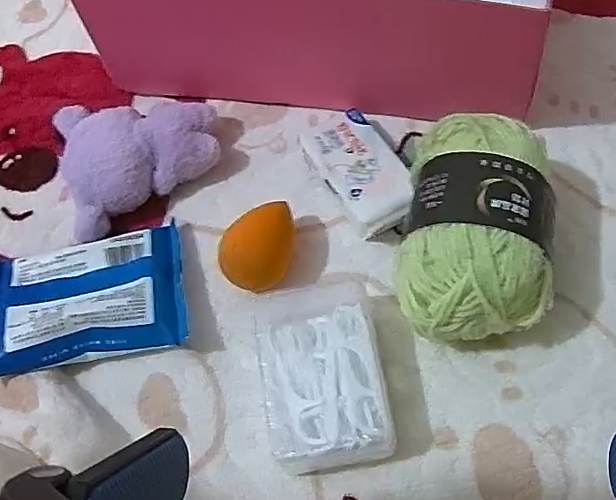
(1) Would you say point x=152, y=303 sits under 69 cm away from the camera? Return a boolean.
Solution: true
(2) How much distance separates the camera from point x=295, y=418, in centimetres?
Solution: approx. 30.3 cm
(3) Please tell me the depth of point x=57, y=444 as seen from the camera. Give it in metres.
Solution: approx. 0.316 m
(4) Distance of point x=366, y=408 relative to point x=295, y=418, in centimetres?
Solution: approx. 3.4 cm
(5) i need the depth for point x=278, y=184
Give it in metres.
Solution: approx. 0.399 m
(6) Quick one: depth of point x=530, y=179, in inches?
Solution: approx. 11.9 in
